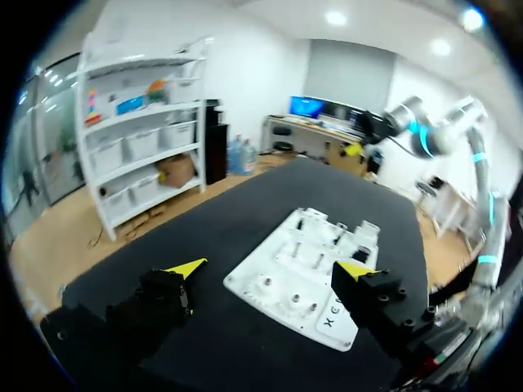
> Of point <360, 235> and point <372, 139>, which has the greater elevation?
Point <372, 139>
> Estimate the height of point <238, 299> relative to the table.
0.0 inches
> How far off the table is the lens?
11.0 inches
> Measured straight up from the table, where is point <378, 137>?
10.1 inches
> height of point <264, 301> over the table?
0.7 inches
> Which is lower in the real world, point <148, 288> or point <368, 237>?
Point <368, 237>
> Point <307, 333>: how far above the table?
0.0 inches
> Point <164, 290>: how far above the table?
8.1 inches
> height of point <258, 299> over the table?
0.7 inches
